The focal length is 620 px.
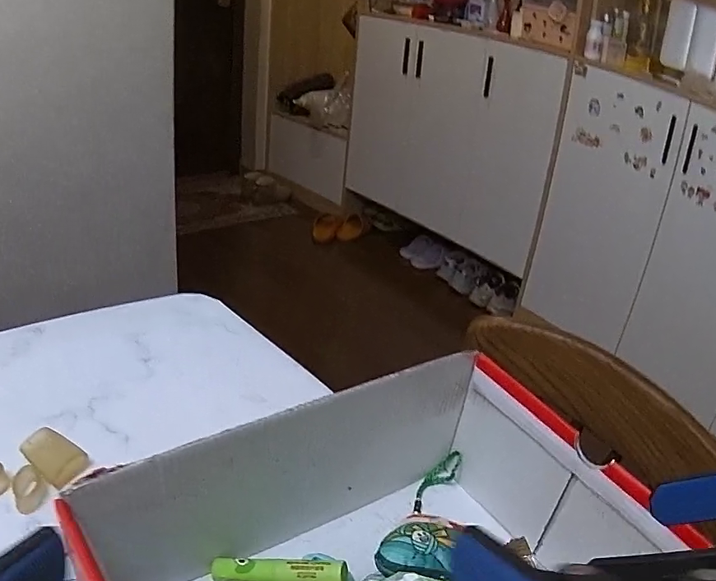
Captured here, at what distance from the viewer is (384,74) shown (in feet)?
7.808

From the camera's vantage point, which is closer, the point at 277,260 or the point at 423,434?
the point at 423,434

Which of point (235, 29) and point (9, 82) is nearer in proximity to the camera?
point (9, 82)

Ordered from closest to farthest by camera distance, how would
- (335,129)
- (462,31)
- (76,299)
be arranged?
(76,299), (462,31), (335,129)

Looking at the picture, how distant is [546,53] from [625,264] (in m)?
0.703

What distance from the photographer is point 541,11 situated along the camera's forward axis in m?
1.980

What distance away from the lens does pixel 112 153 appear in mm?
1208

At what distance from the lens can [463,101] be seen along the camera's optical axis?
2.133 meters

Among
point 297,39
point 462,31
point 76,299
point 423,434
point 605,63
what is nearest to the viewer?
point 423,434

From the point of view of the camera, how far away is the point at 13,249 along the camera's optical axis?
113.7 cm

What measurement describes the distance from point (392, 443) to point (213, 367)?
8.07 inches

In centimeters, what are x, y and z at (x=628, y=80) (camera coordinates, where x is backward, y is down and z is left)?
(-164.0, -64.3, -81.6)

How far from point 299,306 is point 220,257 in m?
0.469

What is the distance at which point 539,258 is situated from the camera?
2.051 meters

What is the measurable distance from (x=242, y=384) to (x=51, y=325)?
0.689 ft

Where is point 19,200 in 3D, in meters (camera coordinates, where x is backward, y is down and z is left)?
(-1.106, -0.203, 0.672)

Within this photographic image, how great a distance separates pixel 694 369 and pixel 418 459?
5.186 ft

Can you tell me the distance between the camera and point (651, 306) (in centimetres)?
174.8

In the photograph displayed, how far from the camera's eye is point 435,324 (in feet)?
7.191

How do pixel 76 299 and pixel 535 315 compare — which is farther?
pixel 535 315

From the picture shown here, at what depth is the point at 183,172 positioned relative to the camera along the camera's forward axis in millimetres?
3031

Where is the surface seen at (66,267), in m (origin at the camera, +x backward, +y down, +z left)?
(-1.239, -0.065, 0.630)

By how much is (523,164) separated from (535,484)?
1785 millimetres
